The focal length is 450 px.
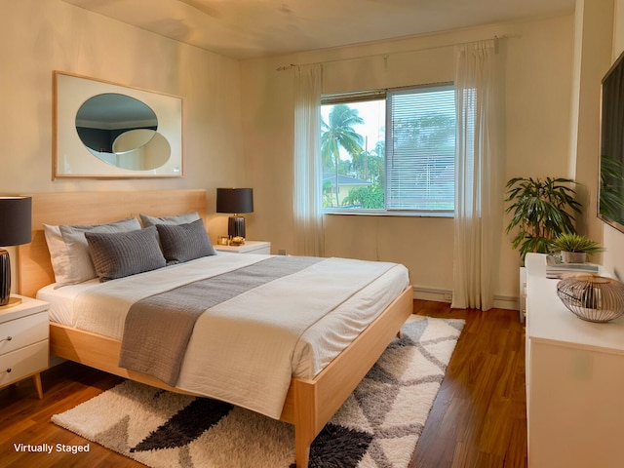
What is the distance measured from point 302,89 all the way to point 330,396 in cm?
376

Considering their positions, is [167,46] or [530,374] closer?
[530,374]

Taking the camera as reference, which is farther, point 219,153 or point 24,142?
point 219,153

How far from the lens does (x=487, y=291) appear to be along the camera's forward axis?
430 cm

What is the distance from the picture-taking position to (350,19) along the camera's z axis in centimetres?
402

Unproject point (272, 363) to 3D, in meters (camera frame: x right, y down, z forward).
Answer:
(-0.17, 0.57, 1.97)

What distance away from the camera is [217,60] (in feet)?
16.3

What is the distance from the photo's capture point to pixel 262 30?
169 inches

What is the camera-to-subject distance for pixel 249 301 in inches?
95.8

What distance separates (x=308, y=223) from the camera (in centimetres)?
509

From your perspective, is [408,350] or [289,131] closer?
[408,350]

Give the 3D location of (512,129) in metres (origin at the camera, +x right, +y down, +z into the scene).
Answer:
(1.87, -0.98, 4.19)

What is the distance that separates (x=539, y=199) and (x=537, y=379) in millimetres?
2442

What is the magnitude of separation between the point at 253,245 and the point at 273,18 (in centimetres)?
215

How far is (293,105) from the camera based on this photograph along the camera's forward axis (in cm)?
512

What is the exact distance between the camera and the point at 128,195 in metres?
3.77

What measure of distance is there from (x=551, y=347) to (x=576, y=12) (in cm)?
316

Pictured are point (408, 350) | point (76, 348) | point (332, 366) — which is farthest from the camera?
point (408, 350)

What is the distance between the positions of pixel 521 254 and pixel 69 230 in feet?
11.9

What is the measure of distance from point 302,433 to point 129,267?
182 cm

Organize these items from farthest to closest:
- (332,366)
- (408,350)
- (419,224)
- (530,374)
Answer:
(419,224) > (408,350) > (332,366) > (530,374)

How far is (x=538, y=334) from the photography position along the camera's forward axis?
1632 millimetres

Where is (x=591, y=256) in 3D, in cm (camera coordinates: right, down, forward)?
(190, 16, 306)
